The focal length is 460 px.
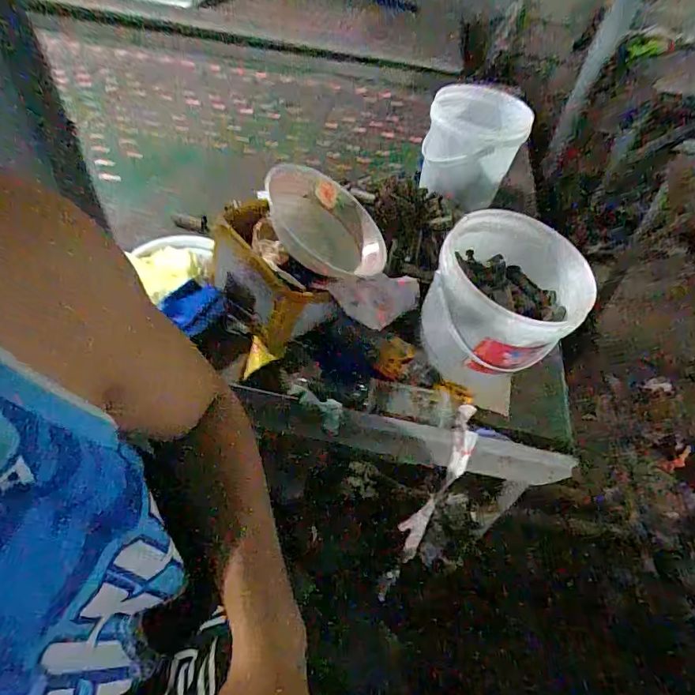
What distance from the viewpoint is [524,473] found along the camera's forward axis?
2.120 ft

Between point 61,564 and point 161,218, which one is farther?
point 161,218

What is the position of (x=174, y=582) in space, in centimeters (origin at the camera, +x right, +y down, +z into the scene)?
(-12.3, 16.7, 32.5)

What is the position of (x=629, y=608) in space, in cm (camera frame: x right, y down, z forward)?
(36.0, 33.3, 58.4)

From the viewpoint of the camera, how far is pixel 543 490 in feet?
2.122

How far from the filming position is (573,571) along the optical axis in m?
0.619

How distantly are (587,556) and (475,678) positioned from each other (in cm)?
21.8

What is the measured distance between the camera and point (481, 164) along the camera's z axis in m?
1.000

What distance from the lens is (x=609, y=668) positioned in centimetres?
56.6

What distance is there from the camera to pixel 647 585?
1.931 ft

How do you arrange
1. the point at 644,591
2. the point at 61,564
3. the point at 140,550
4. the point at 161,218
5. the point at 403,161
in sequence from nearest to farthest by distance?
the point at 61,564 → the point at 140,550 → the point at 644,591 → the point at 161,218 → the point at 403,161

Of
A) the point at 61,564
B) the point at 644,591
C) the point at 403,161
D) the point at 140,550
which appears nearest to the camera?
the point at 61,564

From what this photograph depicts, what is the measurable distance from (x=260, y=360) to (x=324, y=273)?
0.549 feet

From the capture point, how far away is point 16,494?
0.194 m

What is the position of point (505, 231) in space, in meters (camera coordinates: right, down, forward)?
(0.230, -0.170, 0.670)

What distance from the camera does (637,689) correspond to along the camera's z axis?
0.549 m

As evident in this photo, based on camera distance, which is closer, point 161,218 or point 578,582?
point 578,582

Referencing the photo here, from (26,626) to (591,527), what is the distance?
64.3cm

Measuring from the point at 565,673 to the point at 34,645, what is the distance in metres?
0.612

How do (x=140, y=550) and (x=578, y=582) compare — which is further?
(x=578, y=582)

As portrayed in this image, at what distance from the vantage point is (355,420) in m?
0.648

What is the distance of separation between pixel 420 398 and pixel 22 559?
1.697 ft

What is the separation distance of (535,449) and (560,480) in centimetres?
5.6
